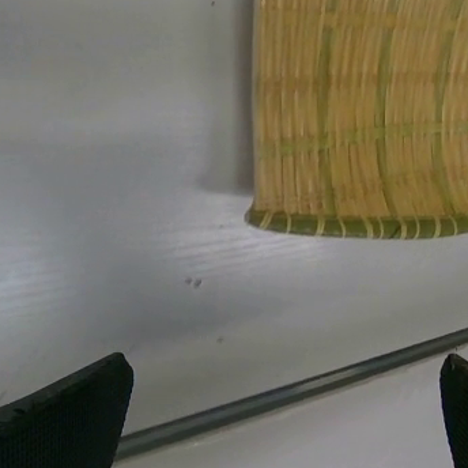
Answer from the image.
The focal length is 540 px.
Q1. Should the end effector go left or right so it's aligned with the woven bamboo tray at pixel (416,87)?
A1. right

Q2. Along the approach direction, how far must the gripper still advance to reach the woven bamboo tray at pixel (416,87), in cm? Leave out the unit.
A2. 18.9

